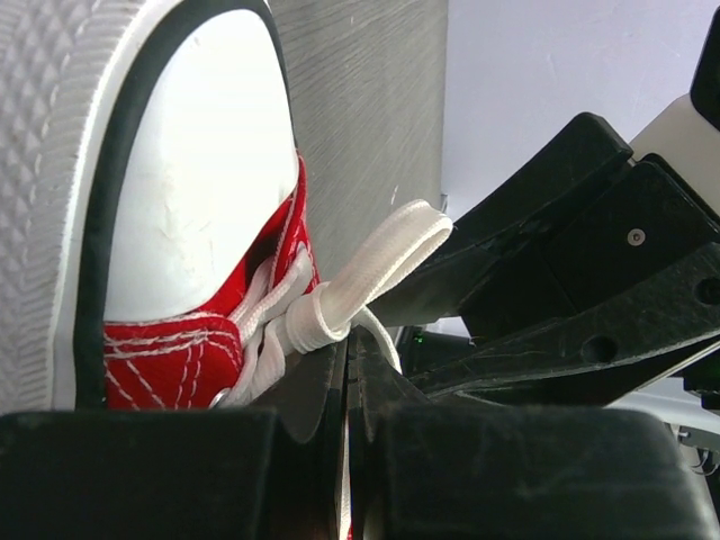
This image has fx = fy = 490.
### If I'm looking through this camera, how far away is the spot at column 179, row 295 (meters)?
0.071 m from the camera.

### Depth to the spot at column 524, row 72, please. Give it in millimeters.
613 mm, roughly.

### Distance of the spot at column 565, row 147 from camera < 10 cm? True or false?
False

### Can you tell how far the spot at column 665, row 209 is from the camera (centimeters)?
That's 15.8 cm.

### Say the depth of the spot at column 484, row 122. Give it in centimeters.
66.4 cm or so.

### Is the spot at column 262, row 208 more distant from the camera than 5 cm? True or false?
True

